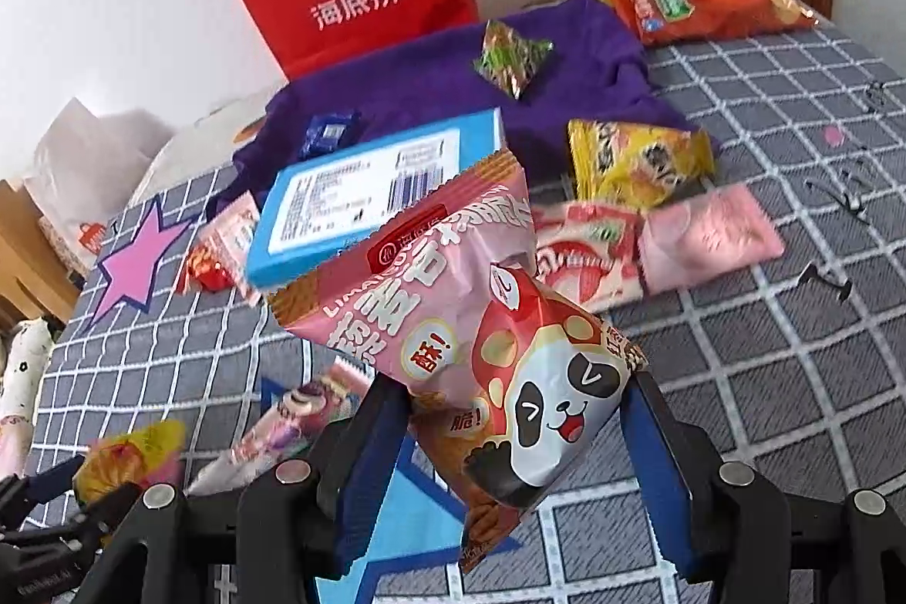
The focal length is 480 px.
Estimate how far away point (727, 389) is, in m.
0.19
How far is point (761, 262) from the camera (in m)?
0.23
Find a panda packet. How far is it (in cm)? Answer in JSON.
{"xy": [512, 376], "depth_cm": 9.9}
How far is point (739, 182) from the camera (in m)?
0.26
